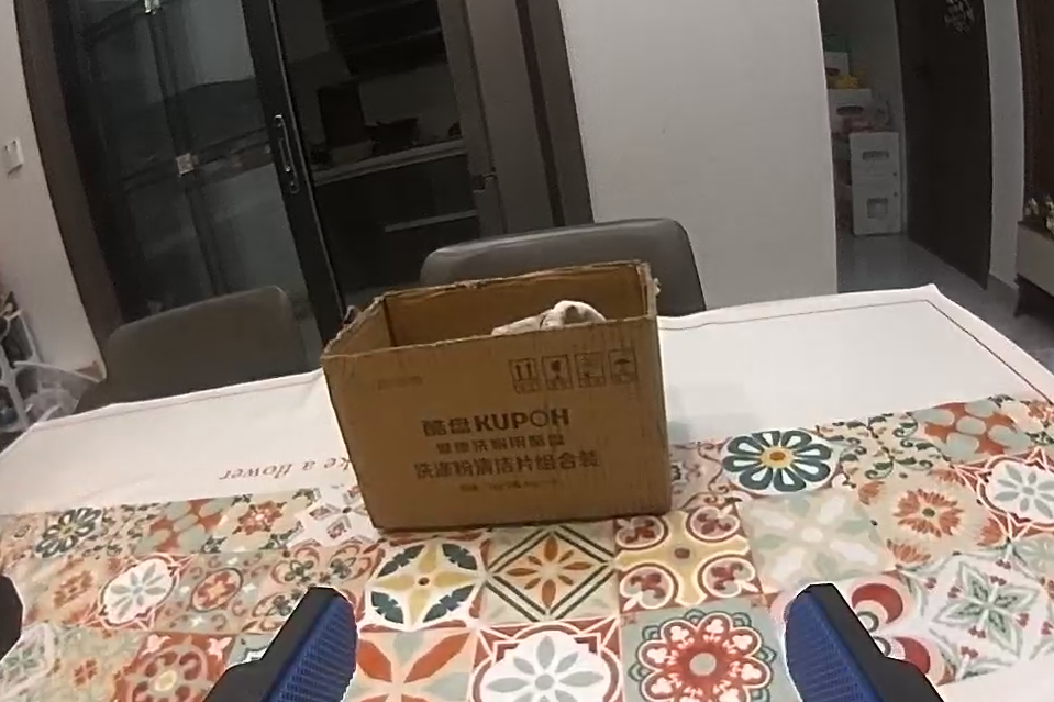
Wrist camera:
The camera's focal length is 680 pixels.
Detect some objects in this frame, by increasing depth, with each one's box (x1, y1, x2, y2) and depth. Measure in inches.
1. brown cardboard box: [322, 263, 669, 531]; 18.3 in
2. dark gray chair: [420, 219, 707, 316]; 33.9 in
3. dark gray chair: [78, 286, 311, 412]; 35.5 in
4. white storage drawer: [843, 131, 901, 182]; 129.0 in
5. white storage drawer: [850, 172, 902, 235]; 133.6 in
6. white storage drawer: [826, 89, 875, 135]; 133.6 in

